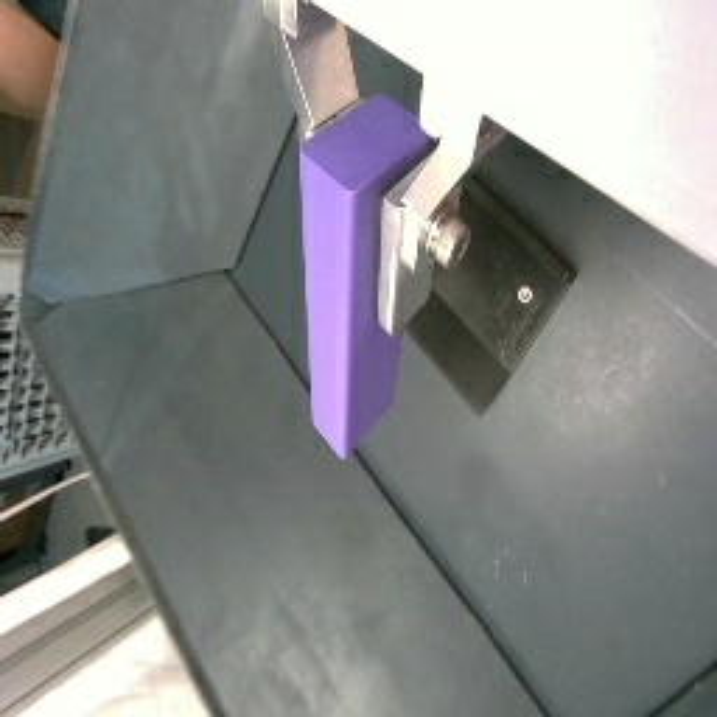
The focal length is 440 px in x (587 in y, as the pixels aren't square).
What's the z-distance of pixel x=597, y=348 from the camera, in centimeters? About 33.2cm
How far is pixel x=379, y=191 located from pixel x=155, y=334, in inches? About 17.5in
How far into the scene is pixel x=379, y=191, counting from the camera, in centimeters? About 11.3cm
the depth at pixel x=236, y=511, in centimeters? About 42.5cm
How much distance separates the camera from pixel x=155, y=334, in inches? About 19.4in
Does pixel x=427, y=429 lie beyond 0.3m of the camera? Yes
